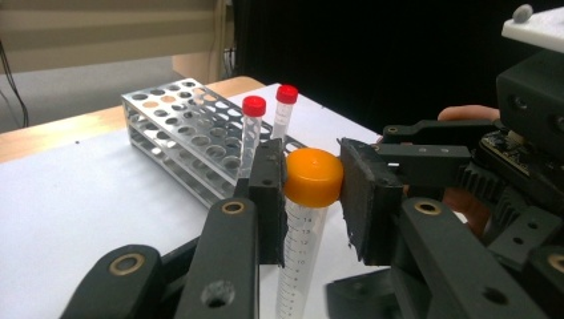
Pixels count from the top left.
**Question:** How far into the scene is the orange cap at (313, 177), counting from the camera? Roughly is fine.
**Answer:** Close to 0.09 metres.

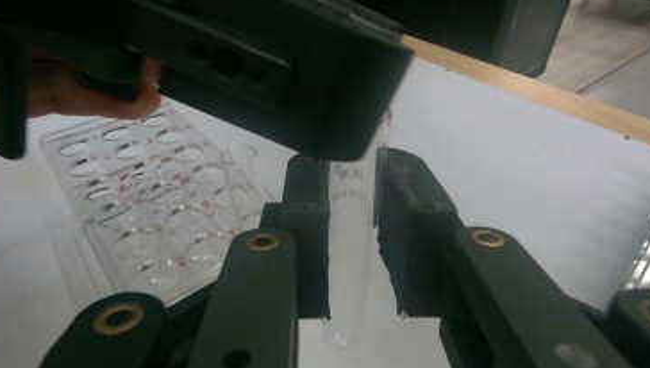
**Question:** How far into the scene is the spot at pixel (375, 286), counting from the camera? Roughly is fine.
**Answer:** Close to 0.23 metres.

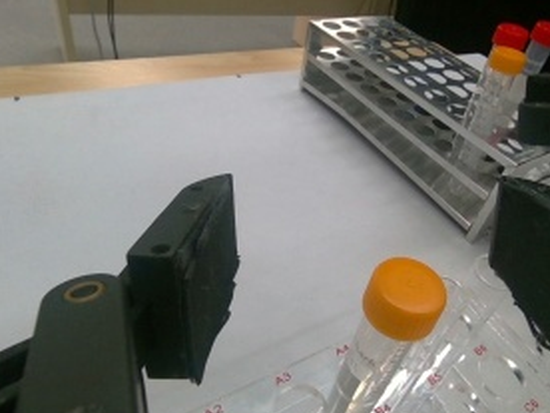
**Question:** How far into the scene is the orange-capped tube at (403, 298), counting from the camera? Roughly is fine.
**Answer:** Close to 0.11 metres.

